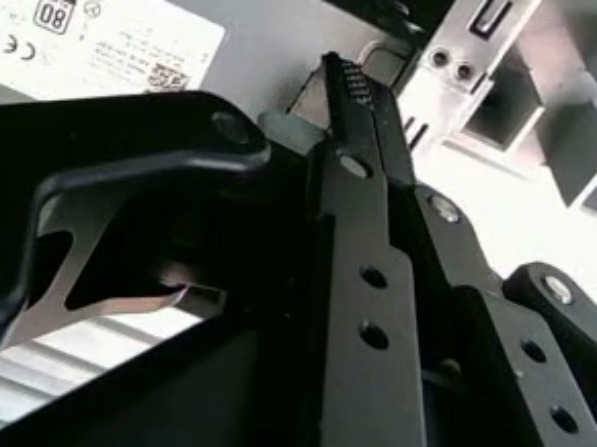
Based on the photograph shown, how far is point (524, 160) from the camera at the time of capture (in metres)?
0.41

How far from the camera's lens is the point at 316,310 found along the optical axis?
8.8 centimetres

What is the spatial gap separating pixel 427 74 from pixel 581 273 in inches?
11.45

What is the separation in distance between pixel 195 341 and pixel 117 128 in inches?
1.24

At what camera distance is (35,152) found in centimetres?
9.2

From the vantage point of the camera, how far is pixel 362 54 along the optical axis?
0.21 metres

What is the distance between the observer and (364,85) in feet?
0.53

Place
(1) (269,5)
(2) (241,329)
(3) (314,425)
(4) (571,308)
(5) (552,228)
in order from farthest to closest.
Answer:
(5) (552,228) → (1) (269,5) → (4) (571,308) → (2) (241,329) → (3) (314,425)

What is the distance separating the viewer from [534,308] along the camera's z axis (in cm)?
11.4

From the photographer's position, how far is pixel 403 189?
129 millimetres

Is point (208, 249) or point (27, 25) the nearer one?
point (208, 249)

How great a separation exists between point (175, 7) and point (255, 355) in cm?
13.8

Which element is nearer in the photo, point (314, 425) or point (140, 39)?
point (314, 425)

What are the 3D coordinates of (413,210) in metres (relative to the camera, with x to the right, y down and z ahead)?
(0.017, -0.002, 0.124)

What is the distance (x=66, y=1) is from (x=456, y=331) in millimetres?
146

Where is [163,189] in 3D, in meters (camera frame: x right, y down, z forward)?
(-0.018, -0.005, 0.107)

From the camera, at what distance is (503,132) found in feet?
1.17

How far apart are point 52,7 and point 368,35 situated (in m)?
0.08

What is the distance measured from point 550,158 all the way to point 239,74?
233mm

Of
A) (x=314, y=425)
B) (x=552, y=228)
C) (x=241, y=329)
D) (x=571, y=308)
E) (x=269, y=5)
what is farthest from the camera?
(x=552, y=228)

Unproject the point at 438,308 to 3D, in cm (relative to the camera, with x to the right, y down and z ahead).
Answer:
(1.8, 1.1, 10.8)

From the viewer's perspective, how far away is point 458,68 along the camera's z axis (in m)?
0.20

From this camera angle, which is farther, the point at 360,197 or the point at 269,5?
the point at 269,5
